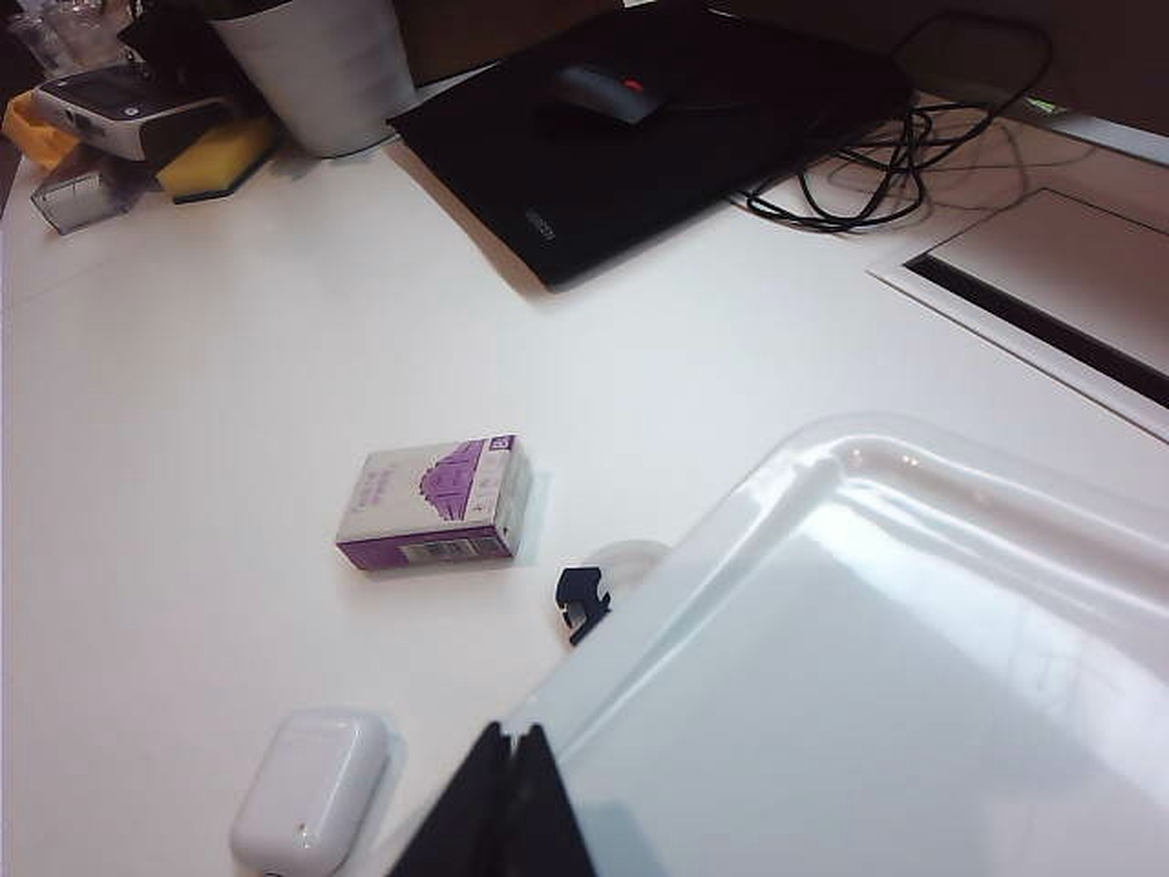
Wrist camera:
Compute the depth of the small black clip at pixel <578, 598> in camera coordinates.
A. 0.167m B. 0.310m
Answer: B.
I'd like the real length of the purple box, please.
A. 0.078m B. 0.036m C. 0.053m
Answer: A.
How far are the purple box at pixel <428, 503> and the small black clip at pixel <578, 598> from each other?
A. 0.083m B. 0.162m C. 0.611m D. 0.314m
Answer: A.
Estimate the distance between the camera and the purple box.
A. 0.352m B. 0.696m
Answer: A.
